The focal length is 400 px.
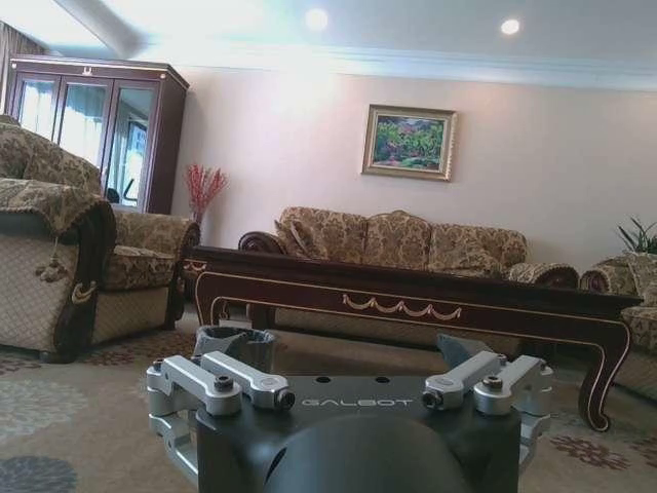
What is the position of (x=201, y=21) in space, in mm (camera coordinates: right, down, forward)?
(-1094, -2045, 3575)

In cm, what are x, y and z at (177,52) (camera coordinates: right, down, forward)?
(-145.6, -194.8, 396.2)

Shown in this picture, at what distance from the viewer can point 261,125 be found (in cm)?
381.9

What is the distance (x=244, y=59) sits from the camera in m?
3.874

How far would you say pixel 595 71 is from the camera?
137.39 inches

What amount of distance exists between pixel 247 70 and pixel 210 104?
485 mm

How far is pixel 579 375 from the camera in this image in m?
2.383

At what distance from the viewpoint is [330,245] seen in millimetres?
3329

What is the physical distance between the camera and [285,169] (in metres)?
3.770

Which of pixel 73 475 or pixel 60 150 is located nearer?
pixel 73 475

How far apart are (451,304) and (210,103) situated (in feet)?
10.745

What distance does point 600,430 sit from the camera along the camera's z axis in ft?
4.777

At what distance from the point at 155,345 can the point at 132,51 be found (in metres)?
3.404

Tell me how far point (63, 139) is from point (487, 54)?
388.8cm

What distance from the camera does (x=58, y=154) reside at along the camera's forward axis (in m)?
2.142

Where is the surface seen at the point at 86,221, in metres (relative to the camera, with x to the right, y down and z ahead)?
(-0.886, -0.103, 1.492)

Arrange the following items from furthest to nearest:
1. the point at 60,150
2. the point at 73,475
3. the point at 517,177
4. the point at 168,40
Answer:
the point at 168,40 → the point at 517,177 → the point at 60,150 → the point at 73,475

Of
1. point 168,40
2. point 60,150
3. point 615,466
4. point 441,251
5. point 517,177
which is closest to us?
point 615,466

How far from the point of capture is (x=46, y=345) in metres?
1.470

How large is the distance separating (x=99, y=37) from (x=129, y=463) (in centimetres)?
397.7

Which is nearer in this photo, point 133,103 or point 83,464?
point 83,464

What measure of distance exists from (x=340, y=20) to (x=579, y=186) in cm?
249.6

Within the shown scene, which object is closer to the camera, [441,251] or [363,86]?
[441,251]
